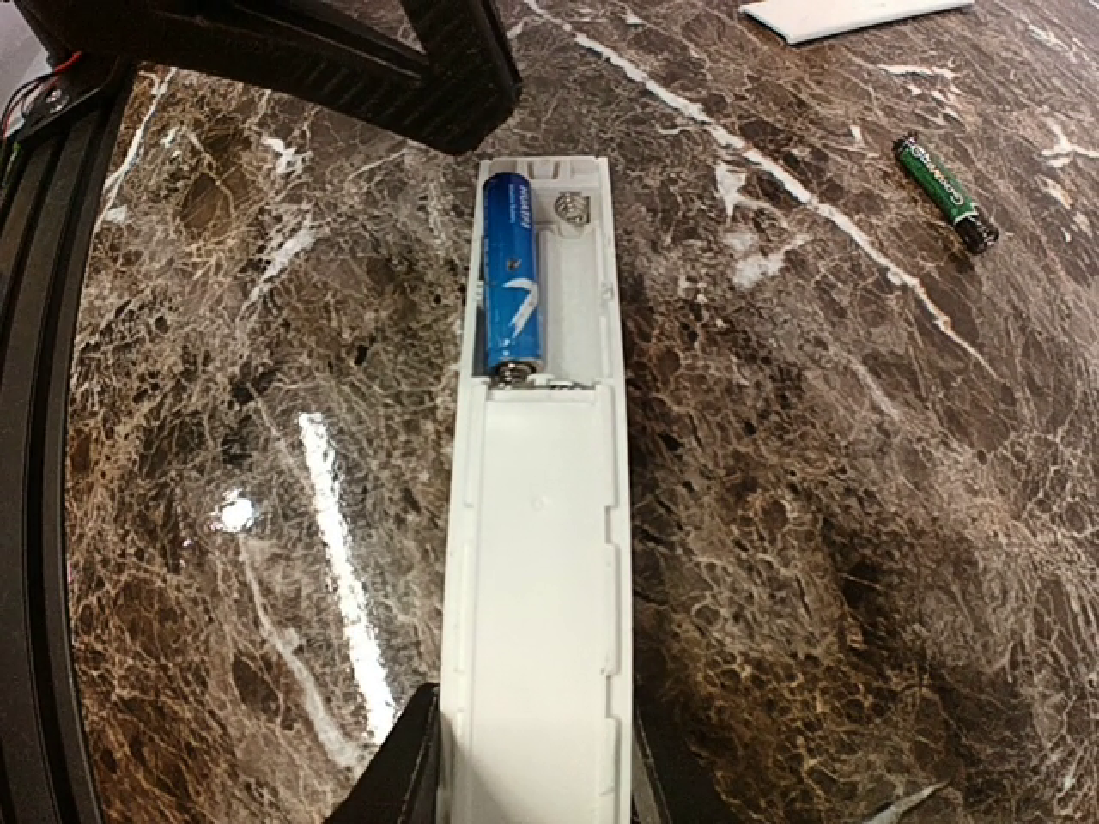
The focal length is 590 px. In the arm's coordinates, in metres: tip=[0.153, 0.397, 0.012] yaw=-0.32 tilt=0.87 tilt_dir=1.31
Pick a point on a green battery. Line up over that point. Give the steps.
Green battery: pixel (945, 193)
Spot straight below the gripper: (538, 709)
Offset right in the picture: about 0.117 m
Offset up in the picture: about 0.120 m
Picture right, in the arm's axes = (cos(yaw), sin(yaw)) = (cos(-0.32), sin(-0.32)) = (0.949, -0.315)
Picture up, in the arm's axes = (-sin(yaw), cos(yaw)) = (0.315, 0.949)
Move = offset right * picture right + offset up * picture up = 0.117 * (0.949, -0.315) + 0.120 * (0.315, 0.949) = (0.149, 0.077) m
New position = tip + move = (0.153, 0.397) + (0.149, 0.077) = (0.302, 0.474) m
Length of the move = sqrt(0.149^2 + 0.077^2) = 0.168 m
Lined up to begin with (within 0.02 m)? 0.168 >= 0.02, so no
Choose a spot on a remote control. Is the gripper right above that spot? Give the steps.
Remote control: pixel (534, 569)
Spot straight below the gripper: (538, 709)
Offset right in the picture: about 0.001 m
Offset up in the picture: about 0.023 m
Picture right, in the arm's axes = (cos(yaw), sin(yaw)) = (cos(-0.32), sin(-0.32)) = (0.949, -0.315)
Picture up, in the arm's axes = (-sin(yaw), cos(yaw)) = (0.315, 0.949)
Move = offset right * picture right + offset up * picture up = 0.001 * (0.949, -0.315) + 0.023 * (0.315, 0.949) = (0.008, 0.022) m
New position = tip + move = (0.153, 0.397) + (0.008, 0.022) = (0.161, 0.419) m
Length of the move = sqrt(0.008^2 + 0.022^2) = 0.023 m
Lined up (within 0.02 m)? 0.023 >= 0.02, so no
